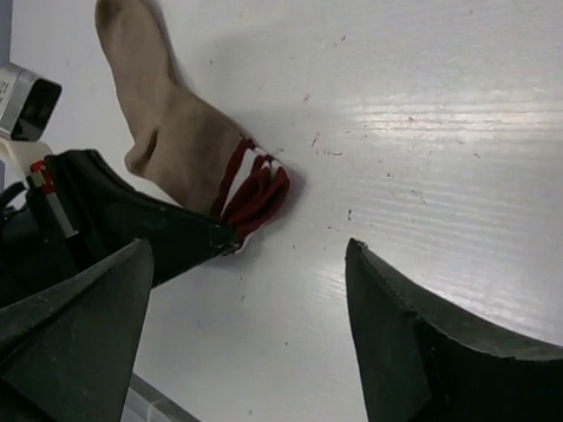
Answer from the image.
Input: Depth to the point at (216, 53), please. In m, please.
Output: About 0.353 m
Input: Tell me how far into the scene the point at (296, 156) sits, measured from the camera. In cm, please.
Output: About 29.9 cm
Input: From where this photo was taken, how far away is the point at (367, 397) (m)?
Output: About 0.118 m
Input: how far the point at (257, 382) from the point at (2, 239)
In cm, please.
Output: About 19.1 cm
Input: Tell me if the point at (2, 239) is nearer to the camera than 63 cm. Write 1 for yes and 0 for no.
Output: 1
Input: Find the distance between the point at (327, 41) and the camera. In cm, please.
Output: About 28.1 cm
